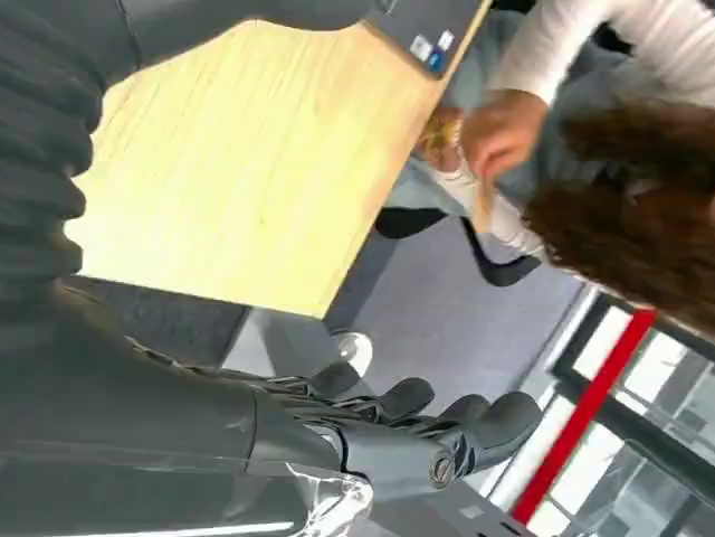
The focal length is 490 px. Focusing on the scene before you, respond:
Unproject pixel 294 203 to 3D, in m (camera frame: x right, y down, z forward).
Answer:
(-0.066, -0.070, 0.525)

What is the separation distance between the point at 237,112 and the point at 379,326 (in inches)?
61.23

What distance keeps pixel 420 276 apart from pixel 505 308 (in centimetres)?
82.1

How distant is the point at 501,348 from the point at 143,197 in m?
2.584

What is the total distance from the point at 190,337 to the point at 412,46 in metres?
1.104

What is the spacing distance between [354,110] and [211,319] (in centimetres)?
102.3

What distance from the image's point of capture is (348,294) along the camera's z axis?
1750 millimetres

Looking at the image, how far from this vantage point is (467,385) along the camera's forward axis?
104.84 inches

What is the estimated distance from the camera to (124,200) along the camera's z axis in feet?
1.371

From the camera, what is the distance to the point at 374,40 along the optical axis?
1.639 feet

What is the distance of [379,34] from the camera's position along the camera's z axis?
49.2 centimetres

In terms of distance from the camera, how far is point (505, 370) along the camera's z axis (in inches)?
114.06

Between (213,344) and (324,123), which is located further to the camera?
(213,344)

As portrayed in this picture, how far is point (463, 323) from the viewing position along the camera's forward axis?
7.734 feet

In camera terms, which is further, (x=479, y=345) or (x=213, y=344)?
(x=479, y=345)

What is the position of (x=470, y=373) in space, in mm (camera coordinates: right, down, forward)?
(632, 579, 2630)

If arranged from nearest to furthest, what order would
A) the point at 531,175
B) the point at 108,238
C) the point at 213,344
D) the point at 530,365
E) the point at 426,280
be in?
the point at 108,238, the point at 531,175, the point at 213,344, the point at 426,280, the point at 530,365

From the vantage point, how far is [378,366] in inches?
81.08

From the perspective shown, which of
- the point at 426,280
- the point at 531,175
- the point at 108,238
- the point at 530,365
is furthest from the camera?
the point at 530,365

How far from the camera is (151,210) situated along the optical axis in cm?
43.5

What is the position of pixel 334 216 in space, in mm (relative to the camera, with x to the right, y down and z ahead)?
(-25, -60, 567)

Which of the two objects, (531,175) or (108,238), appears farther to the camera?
(531,175)

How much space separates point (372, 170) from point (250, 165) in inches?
6.14
